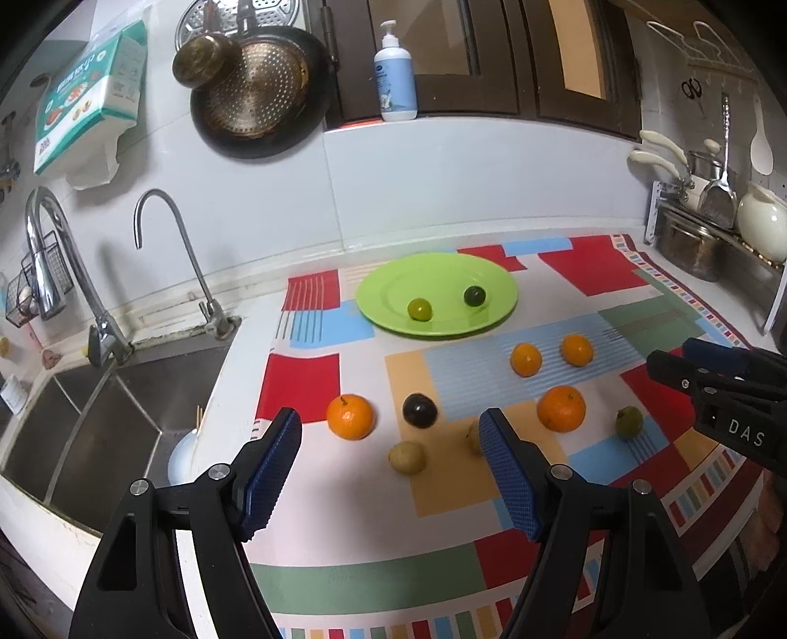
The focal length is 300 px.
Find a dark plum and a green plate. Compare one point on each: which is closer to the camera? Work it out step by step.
Dark plum: at (419, 409), depth ≈ 23.8 cm
Green plate: at (394, 283), depth ≈ 44.1 cm
Depths: 23.8 < 44.1
Closer to the camera: dark plum
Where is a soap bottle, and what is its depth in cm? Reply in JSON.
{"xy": [395, 74], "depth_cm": 33.1}
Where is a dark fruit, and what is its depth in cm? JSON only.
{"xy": [473, 295], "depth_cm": 36.2}
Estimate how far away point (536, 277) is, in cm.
43.1
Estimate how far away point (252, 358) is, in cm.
35.8
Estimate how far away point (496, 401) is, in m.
0.259
